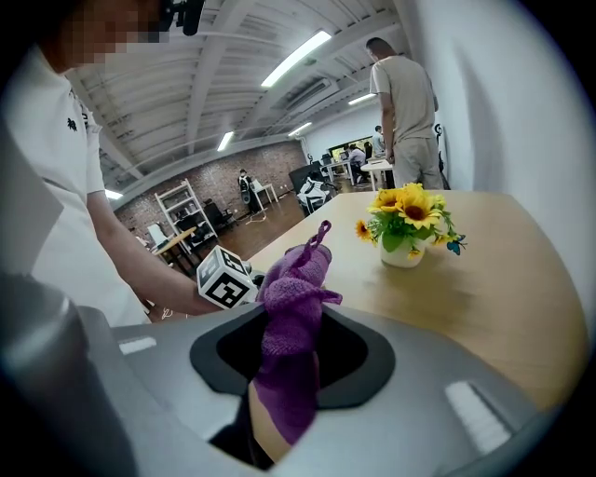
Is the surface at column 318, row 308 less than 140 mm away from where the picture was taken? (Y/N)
Y
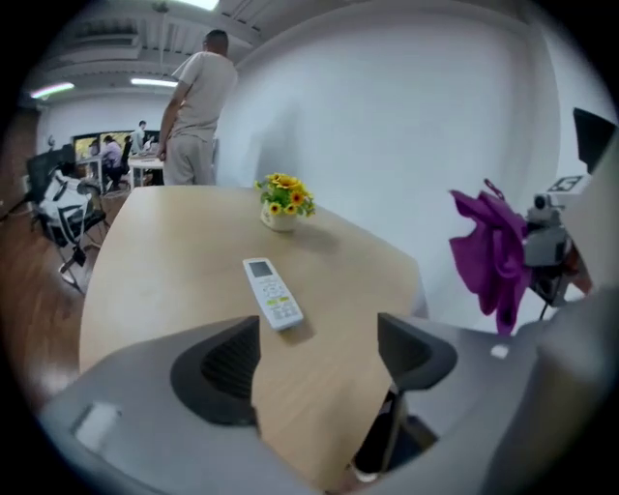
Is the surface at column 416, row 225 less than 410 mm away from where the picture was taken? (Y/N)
N
